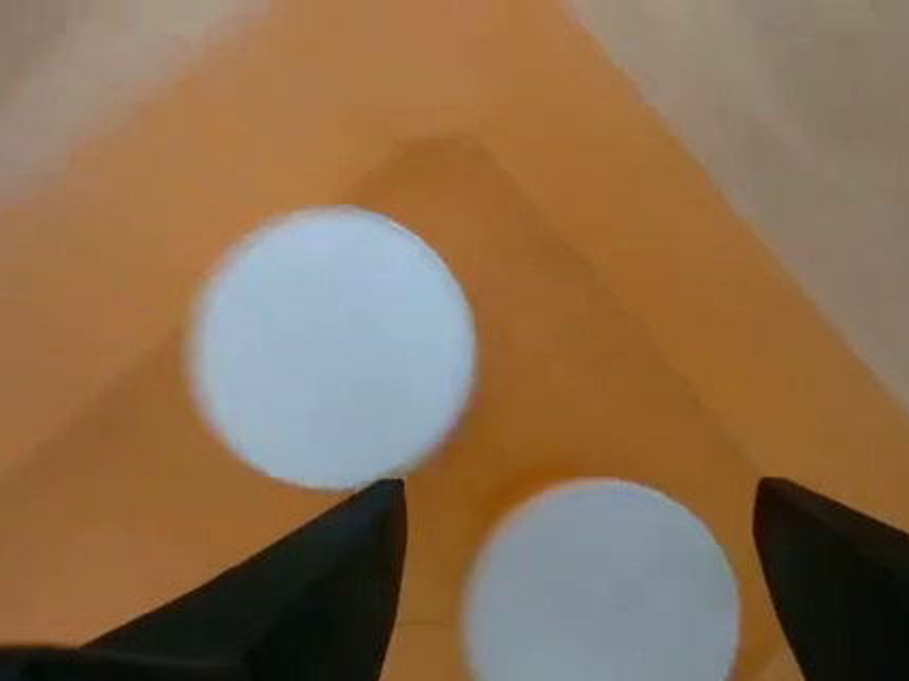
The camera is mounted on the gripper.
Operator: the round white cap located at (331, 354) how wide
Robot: 45mm
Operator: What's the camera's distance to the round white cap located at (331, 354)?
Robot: 108mm
